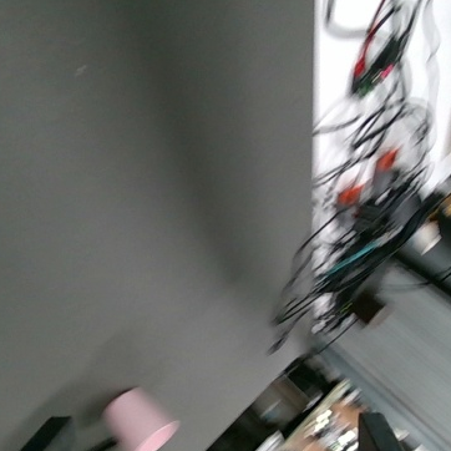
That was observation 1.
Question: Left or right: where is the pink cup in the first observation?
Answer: left

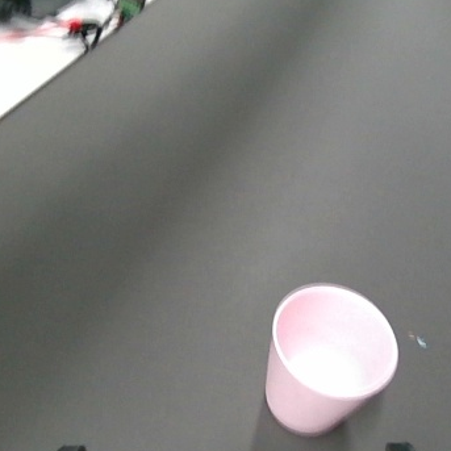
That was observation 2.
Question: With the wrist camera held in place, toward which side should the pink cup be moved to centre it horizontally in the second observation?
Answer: left

